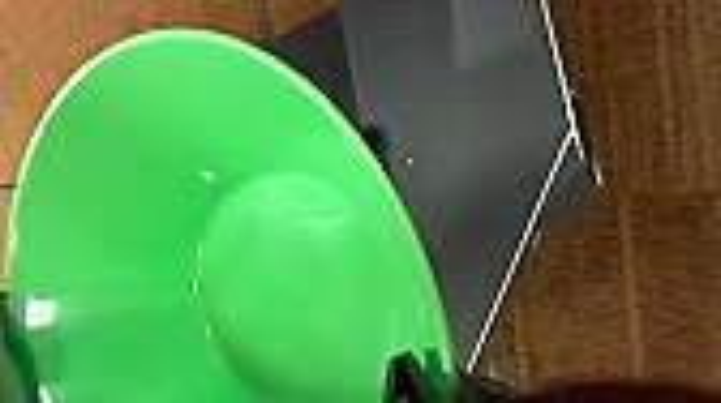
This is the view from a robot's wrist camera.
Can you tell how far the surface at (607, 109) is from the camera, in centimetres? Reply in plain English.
The range from the camera to the surface at (607, 109) is 60.9 centimetres.
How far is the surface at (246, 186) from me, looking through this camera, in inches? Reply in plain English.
Seen from the camera, the surface at (246, 186) lies at a depth of 7.0 inches.
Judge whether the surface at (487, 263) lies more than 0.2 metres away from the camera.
yep
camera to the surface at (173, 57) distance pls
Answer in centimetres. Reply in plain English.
The surface at (173, 57) has a depth from the camera of 13.8 centimetres.
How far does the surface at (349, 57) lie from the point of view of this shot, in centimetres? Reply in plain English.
From the viewpoint of this photo, the surface at (349, 57) is 50.2 centimetres away.
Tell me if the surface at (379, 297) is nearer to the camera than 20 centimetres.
yep
